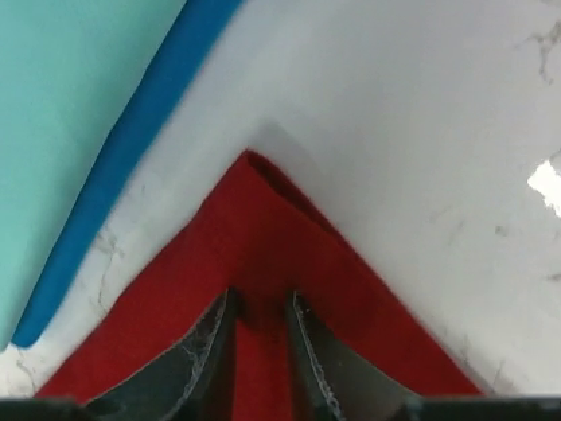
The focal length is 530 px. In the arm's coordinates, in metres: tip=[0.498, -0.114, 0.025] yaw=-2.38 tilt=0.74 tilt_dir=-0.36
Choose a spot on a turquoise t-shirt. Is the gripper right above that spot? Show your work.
Turquoise t-shirt: at (2, 32)
Spot straight below the gripper: (269, 297)
Error right in the image ~ -0.053 m
Error up in the image ~ 0.072 m
Image right, in the arm's axes = (cos(yaw), sin(yaw)) = (cos(-2.38), sin(-2.38)) = (-0.724, -0.690)
Image up, in the arm's axes = (-sin(yaw), cos(yaw)) = (0.690, -0.724)
Move = error right * image right + error up * image up = -0.053 * (-0.724, -0.690) + 0.072 * (0.690, -0.724) = (0.088, -0.016) m
Target = tip + move = (0.498, -0.114) + (0.088, -0.016) = (0.586, -0.130) m
Length of the move = sqrt(0.088**2 + (-0.016)**2) = 0.089 m
Lined up (within 0.02 m)? 0.089 >= 0.02, so no
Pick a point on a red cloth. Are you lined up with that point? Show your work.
Red cloth: at (256, 238)
Spot straight below the gripper: (269, 297)
Error right in the image ~ -0.003 m
Error up in the image ~ 0.018 m
Image right, in the arm's axes = (cos(yaw), sin(yaw)) = (cos(-2.38), sin(-2.38)) = (-0.724, -0.690)
Image up, in the arm's axes = (-sin(yaw), cos(yaw)) = (0.690, -0.724)
Move = error right * image right + error up * image up = -0.003 * (-0.724, -0.690) + 0.018 * (0.690, -0.724) = (0.015, -0.011) m
Target = tip + move = (0.498, -0.114) + (0.015, -0.011) = (0.513, -0.125) m
Length of the move = sqrt(0.015**2 + (-0.011)**2) = 0.019 m
Lined up (within 0.02 m)? 0.019 < 0.02, so yes
